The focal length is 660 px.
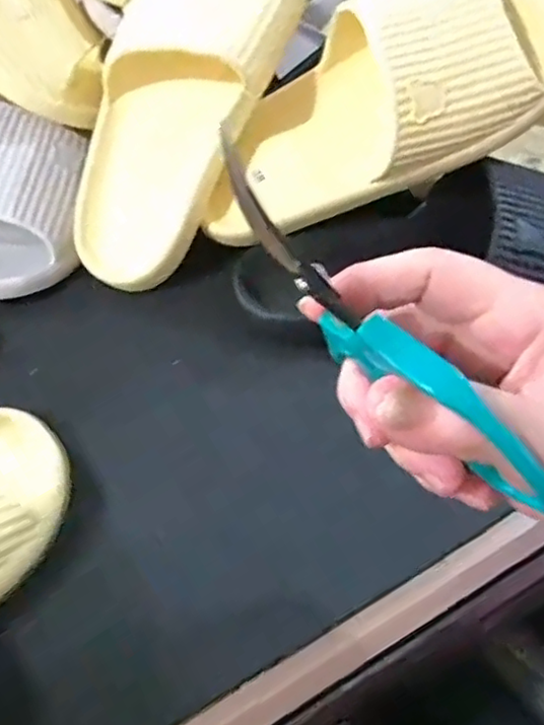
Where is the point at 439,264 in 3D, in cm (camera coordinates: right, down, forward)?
(5.3, -3.2, 21.9)

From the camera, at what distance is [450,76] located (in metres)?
0.377

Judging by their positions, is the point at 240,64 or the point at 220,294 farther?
the point at 220,294

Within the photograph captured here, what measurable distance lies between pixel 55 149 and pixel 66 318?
122mm

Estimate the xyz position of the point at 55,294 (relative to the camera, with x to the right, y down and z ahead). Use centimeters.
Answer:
(-15.3, -4.8, 44.7)

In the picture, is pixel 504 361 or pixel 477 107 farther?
pixel 477 107

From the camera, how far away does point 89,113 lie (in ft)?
1.468

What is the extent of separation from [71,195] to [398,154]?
0.218 m

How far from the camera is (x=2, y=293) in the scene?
1.390 ft

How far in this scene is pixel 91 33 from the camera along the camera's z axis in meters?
0.459

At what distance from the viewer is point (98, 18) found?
0.459 m

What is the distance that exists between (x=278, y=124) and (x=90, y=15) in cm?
16.5

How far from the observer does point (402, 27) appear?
38.0cm

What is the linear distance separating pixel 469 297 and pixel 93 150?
12.48 inches

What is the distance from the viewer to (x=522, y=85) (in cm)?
38.9

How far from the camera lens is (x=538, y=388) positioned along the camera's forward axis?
0.211m

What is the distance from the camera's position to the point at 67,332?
43.1cm

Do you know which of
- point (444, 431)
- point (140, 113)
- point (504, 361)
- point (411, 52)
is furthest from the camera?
point (140, 113)

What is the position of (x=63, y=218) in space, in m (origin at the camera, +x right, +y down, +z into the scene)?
(-0.144, -0.100, 0.437)

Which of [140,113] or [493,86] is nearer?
[493,86]

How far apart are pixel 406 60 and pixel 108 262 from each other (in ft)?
0.735

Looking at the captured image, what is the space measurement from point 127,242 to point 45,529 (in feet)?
0.678

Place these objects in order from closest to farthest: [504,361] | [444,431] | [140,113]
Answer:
[444,431], [504,361], [140,113]
